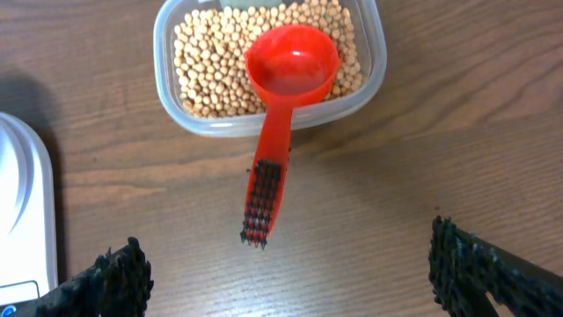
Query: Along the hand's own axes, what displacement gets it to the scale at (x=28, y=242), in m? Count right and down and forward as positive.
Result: [-0.21, 0.09, 0.11]
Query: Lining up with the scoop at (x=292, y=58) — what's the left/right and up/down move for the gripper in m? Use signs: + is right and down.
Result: [0.01, -0.05]
